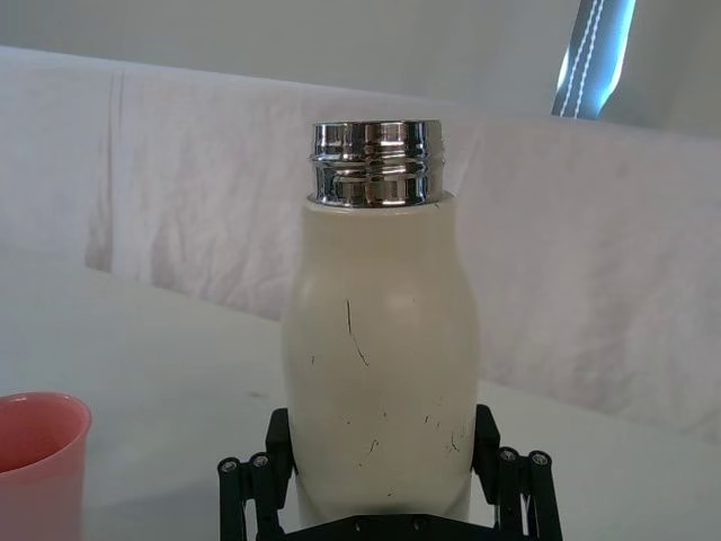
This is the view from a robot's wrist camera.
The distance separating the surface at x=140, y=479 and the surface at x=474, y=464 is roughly 261 mm.
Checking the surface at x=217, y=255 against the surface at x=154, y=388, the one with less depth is the surface at x=154, y=388.
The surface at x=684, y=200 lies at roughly 481 mm from the camera.
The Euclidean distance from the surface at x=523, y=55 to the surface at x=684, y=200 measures 362 mm.
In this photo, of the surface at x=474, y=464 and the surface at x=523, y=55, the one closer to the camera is the surface at x=474, y=464.
